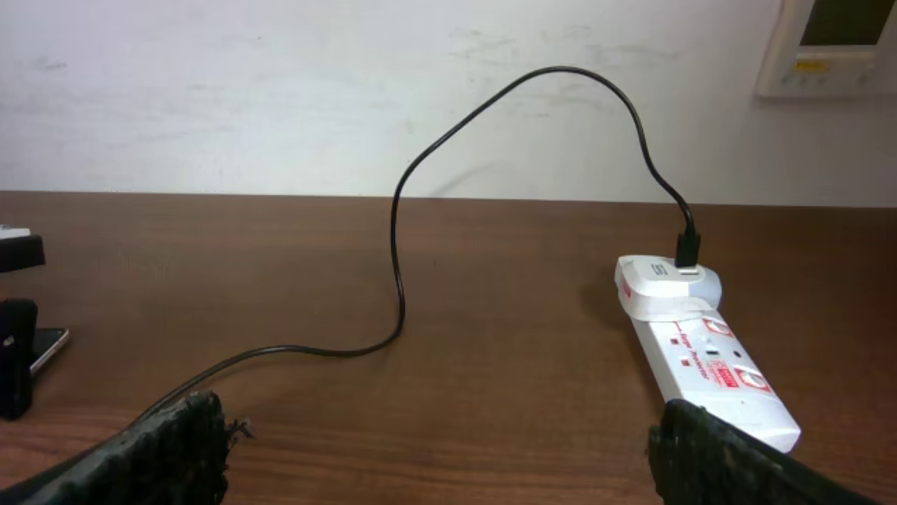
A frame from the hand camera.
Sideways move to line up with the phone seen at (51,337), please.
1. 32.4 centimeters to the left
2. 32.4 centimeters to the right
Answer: 1. 32.4 centimeters to the left
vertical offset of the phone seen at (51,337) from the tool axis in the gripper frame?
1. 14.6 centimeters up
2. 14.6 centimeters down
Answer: 2. 14.6 centimeters down
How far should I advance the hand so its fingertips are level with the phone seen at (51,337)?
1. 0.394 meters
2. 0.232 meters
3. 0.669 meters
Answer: 2. 0.232 meters
